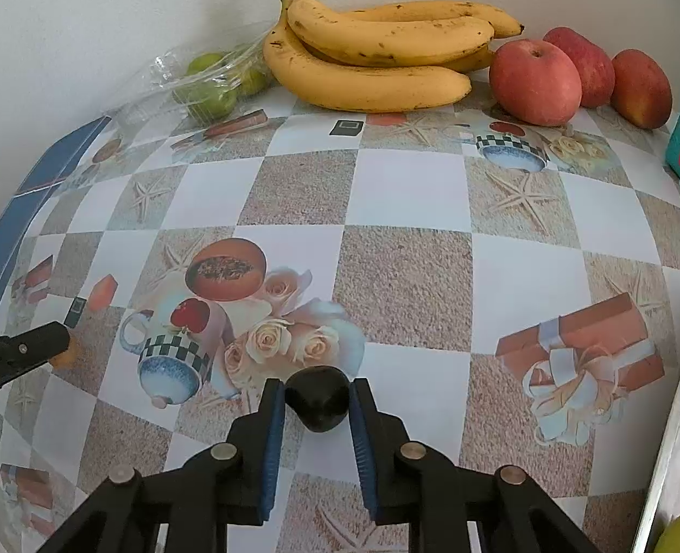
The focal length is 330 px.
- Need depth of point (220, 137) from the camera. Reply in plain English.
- It's roughly 252 millimetres from the lens.
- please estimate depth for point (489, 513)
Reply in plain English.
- 61 millimetres or so.
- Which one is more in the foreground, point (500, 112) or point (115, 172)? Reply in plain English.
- Looks like point (500, 112).
